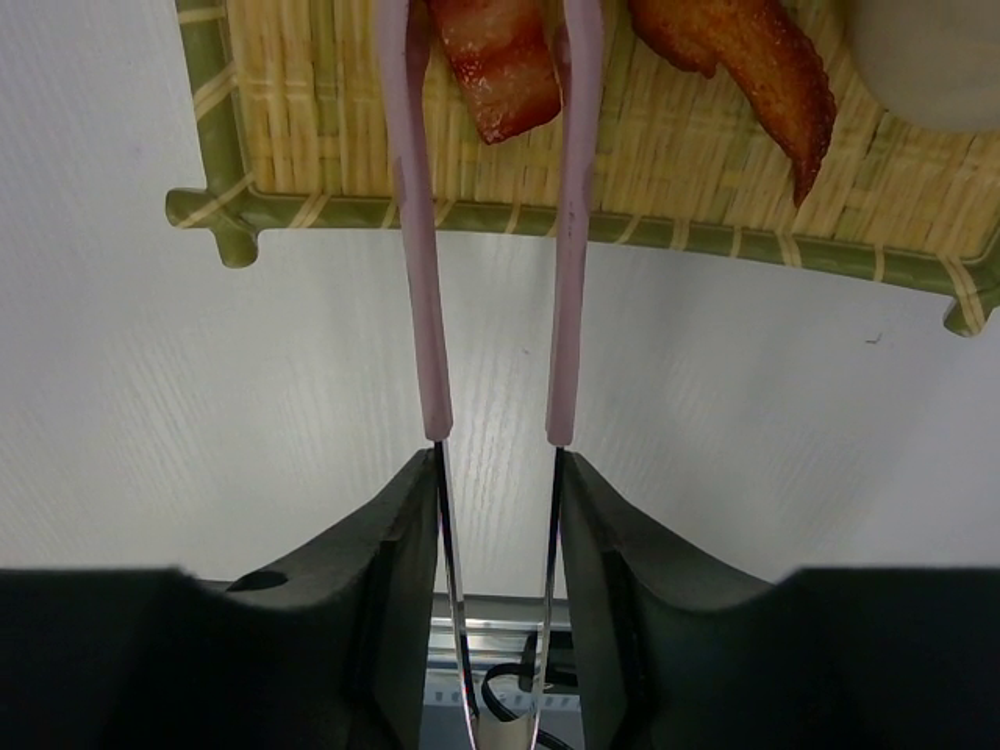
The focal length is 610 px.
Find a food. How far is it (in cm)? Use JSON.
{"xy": [491, 38], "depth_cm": 12.2}
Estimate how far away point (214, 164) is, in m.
0.142
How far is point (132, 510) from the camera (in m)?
0.277
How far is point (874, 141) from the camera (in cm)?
15.1
